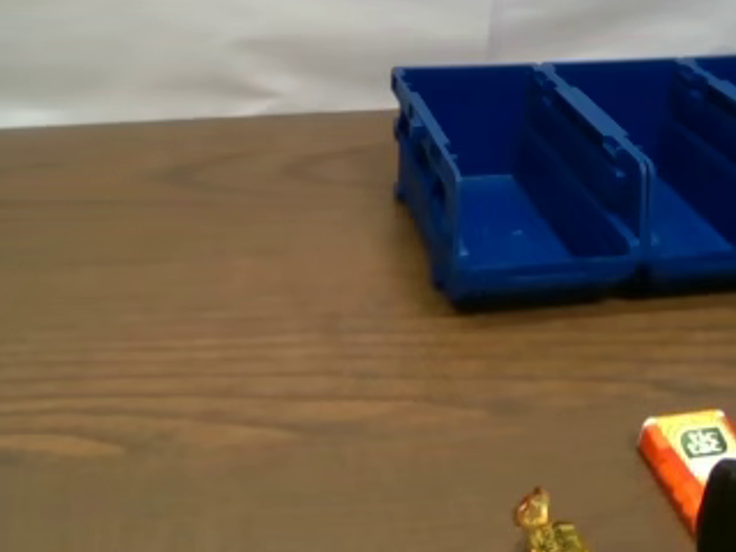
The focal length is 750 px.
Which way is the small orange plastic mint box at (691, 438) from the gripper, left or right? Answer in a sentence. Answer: Measured against the claw, the small orange plastic mint box at (691, 438) lies right.
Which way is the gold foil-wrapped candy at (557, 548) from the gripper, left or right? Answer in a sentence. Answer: Measured against the claw, the gold foil-wrapped candy at (557, 548) lies right.
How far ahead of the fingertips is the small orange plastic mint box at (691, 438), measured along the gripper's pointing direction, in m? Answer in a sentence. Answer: The gripper's remaining advance to be level with the small orange plastic mint box at (691, 438) is 0.169 m.
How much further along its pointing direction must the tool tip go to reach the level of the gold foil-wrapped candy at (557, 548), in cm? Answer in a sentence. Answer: The forward distance from the fingertips along the approach axis to the gold foil-wrapped candy at (557, 548) is 11.8 cm.
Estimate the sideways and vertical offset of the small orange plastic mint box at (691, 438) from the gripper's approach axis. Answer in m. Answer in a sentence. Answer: In the gripper frame, pointing the fingers straight at the small orange plastic mint box at (691, 438) calls for a shift of 0.138 m right and 0.135 m down.
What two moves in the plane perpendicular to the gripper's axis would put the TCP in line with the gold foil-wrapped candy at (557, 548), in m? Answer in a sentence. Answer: In gripper coordinates, pointing the fingers straight at the gold foil-wrapped candy at (557, 548) calls for a shift of 0.075 m right and 0.143 m down.
